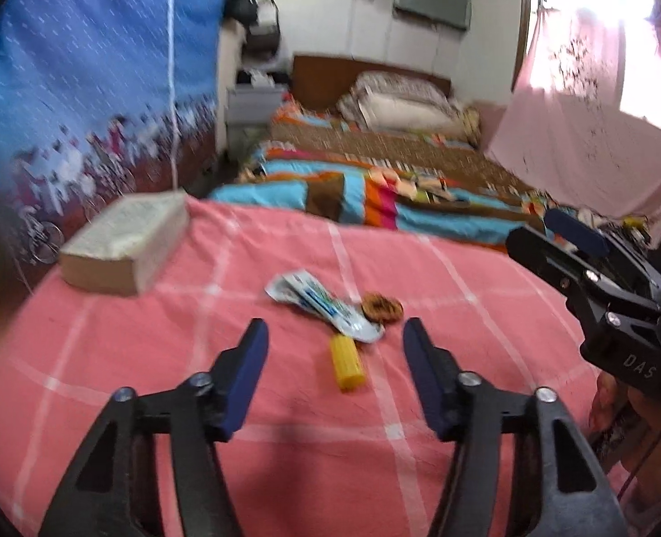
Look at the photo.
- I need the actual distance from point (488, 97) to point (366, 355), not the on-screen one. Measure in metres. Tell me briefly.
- That's roughly 2.269 m.
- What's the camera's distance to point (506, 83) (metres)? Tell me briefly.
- About 1.306 m.
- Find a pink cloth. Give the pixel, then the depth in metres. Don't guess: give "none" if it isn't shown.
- (293, 443), 0.112 m
